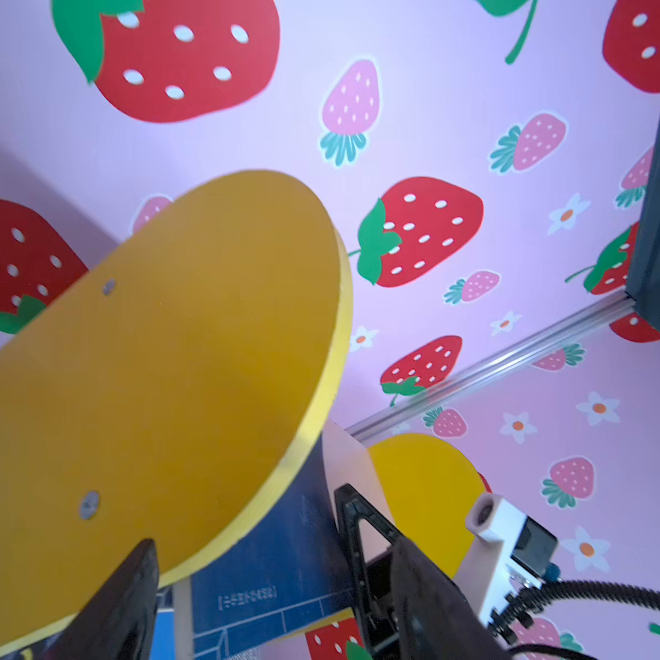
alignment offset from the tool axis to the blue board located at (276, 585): right by 0 in; down by 4 in
